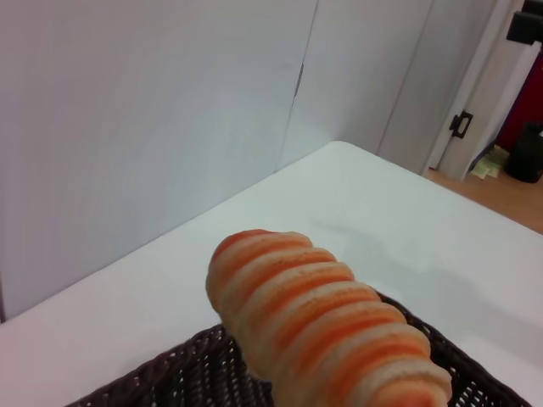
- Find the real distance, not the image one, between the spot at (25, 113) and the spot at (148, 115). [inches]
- roughly 4.4 in
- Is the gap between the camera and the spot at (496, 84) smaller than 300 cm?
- yep
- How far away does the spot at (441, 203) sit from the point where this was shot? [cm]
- Approximately 72.0 cm.
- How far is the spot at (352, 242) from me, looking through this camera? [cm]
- The camera is 60.7 cm from the spot at (352, 242).
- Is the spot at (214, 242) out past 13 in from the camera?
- yep
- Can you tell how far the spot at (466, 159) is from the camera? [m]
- Approximately 1.903 m.
